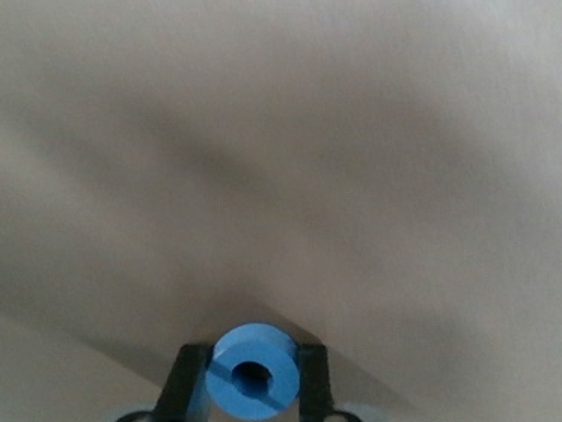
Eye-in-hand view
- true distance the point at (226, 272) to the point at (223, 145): 3 centimetres
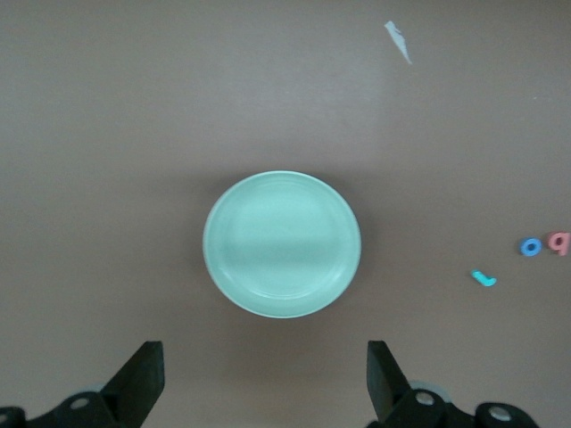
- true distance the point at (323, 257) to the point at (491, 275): 23 centimetres
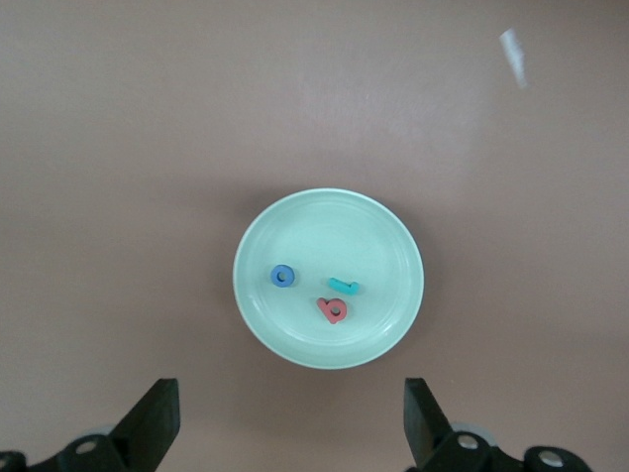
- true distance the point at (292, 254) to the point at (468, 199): 19 centimetres
